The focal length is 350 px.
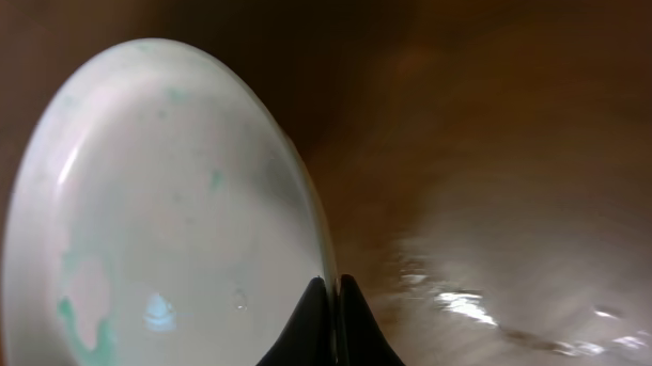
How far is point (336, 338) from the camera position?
6.9 centimetres

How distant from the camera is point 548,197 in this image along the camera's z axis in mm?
161

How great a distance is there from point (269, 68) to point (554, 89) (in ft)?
0.458

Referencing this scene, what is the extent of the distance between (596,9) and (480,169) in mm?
79

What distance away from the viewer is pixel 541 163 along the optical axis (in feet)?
0.521

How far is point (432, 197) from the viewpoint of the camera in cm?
17.8

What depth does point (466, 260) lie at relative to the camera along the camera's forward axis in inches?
7.09

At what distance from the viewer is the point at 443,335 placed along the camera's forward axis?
19.4cm

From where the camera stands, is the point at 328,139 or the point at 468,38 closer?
the point at 468,38

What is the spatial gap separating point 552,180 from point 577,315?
0.226 ft

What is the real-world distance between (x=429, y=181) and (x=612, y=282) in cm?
9.5

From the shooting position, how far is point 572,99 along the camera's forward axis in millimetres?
149

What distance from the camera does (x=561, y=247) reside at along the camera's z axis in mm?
164

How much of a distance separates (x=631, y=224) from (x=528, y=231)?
0.041 m

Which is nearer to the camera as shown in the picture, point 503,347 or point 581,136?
point 581,136

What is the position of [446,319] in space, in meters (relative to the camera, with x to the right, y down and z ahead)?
(0.066, 0.075, 0.191)

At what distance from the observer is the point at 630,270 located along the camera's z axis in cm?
15.7

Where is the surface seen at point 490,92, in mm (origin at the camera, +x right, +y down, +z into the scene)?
(76, -42, 159)

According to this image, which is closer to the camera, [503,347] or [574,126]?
[574,126]

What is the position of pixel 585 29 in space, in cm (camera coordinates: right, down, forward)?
(10.8, -6.4, 14.2)

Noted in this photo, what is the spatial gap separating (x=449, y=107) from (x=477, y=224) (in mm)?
60
